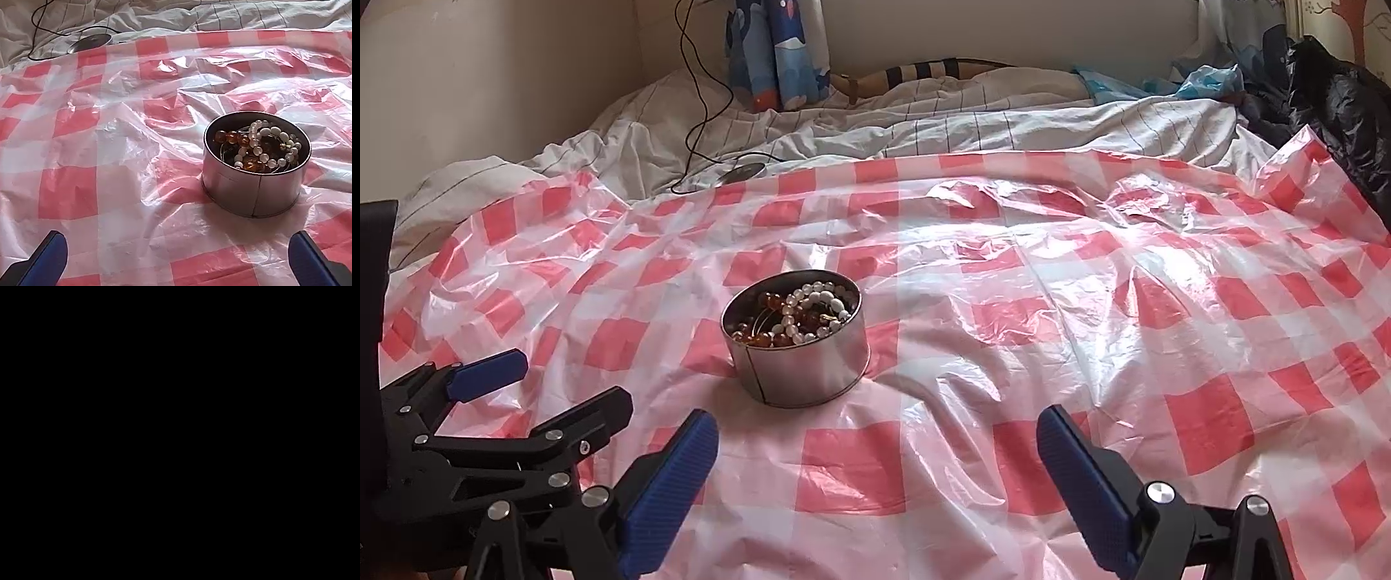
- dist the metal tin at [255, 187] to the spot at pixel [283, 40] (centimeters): 37.9
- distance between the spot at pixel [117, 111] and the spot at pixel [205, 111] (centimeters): 10.7
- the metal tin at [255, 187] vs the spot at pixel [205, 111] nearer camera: metal tin at [255, 187]
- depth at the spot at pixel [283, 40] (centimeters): 47.0
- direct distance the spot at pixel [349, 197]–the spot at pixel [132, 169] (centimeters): 20.8
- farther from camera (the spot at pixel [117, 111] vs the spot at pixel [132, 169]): spot at pixel [117, 111]
